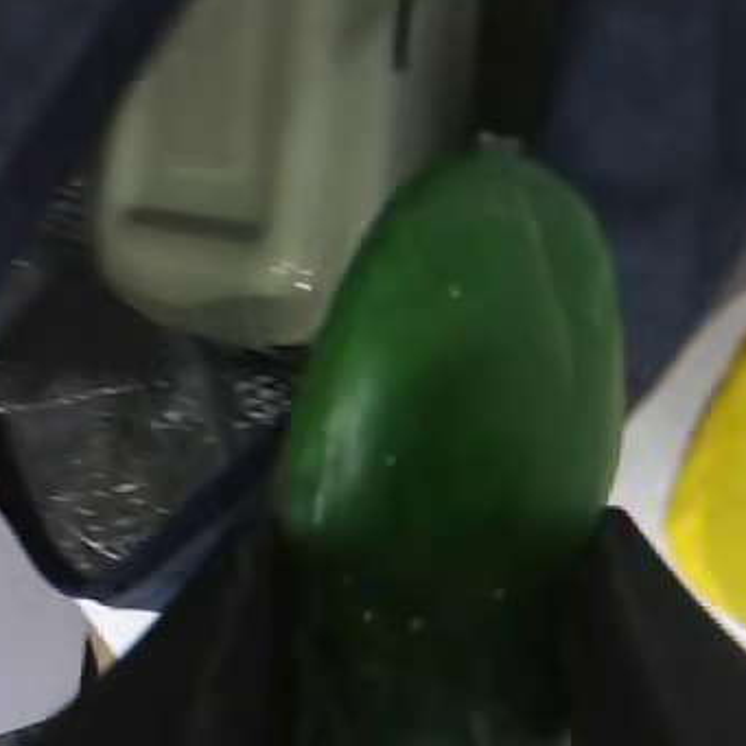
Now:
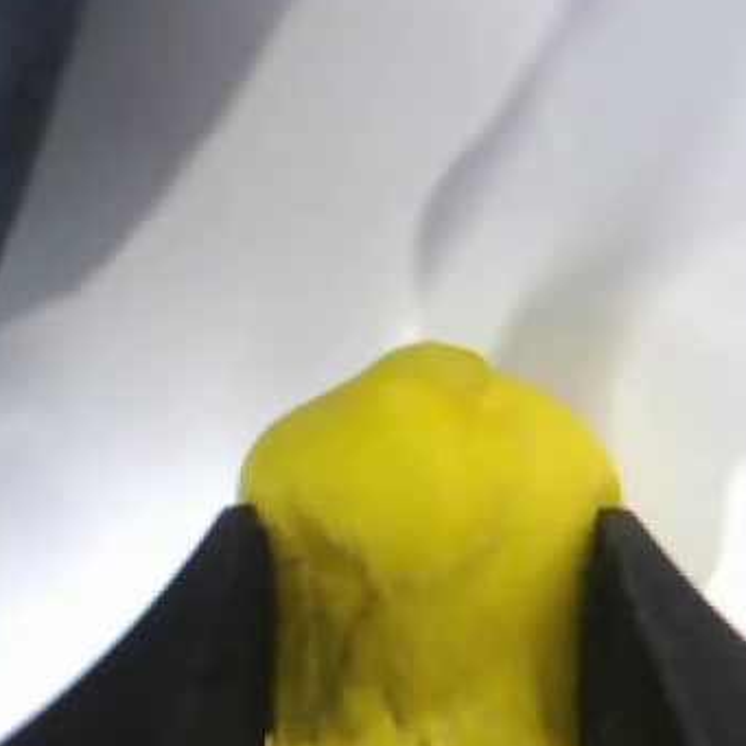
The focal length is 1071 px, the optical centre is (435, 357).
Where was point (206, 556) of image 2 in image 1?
on the gripper
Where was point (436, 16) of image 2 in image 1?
out of view
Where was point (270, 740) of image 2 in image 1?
on the gripper
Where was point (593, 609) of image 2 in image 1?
on the gripper
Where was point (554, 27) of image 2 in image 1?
out of view
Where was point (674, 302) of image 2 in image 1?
out of view
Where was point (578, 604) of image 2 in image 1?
on the gripper
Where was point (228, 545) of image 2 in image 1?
on the gripper
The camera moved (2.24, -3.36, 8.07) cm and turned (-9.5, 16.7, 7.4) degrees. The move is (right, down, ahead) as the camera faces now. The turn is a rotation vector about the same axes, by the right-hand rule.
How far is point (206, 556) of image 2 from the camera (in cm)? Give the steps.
Same point in image 1: it moves with the camera, so can't triangulate
Depth by eye ≈ 10.3 cm
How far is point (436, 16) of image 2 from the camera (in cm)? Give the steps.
Same point in image 1: out of view, so can't triangulate
Depth by eye ≈ 14.4 cm
